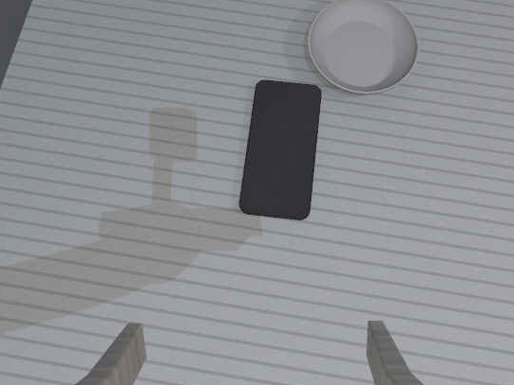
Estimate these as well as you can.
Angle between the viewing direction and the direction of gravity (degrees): 14
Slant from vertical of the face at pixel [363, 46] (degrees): 90
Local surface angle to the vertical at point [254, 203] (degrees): 90
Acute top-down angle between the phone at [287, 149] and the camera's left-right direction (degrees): 83
